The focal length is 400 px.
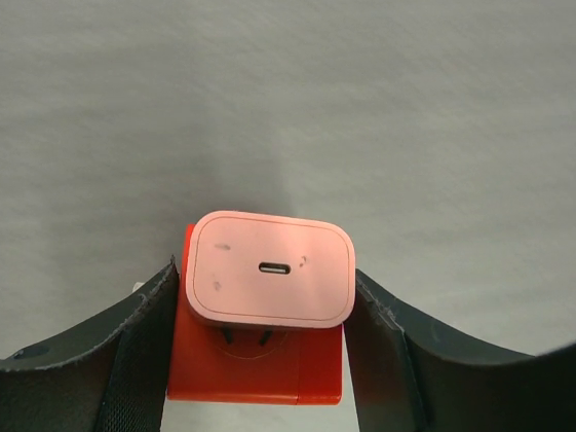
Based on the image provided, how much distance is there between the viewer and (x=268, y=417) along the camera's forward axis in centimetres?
20.0

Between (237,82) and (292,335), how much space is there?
0.458 feet

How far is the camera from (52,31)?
19.5 cm

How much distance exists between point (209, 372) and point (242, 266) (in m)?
0.038

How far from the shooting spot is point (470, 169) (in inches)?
9.21

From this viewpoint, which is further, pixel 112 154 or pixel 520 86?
pixel 520 86

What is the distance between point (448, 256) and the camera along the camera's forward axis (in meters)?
0.227

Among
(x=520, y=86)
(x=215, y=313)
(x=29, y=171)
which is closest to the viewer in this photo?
(x=215, y=313)

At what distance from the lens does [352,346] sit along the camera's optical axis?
0.128 meters

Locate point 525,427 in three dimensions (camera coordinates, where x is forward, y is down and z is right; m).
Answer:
(0.052, 0.027, 0.030)

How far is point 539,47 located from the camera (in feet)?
0.818

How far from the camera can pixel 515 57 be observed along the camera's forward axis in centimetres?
24.6

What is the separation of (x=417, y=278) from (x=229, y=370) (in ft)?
0.446

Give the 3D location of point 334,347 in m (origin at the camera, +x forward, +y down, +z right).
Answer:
(0.127, 0.041, 0.015)

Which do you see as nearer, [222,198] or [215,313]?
[215,313]

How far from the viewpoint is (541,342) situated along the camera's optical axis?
0.769ft

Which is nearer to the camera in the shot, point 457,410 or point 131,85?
point 457,410

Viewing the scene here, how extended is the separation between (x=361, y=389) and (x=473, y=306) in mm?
138

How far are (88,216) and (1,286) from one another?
51 mm

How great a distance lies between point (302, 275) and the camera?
108 mm

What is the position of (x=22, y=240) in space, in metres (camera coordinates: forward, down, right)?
(0.184, 0.011, -0.126)

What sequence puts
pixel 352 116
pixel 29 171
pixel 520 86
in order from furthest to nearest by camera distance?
pixel 520 86 → pixel 352 116 → pixel 29 171

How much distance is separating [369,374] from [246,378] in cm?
3.6
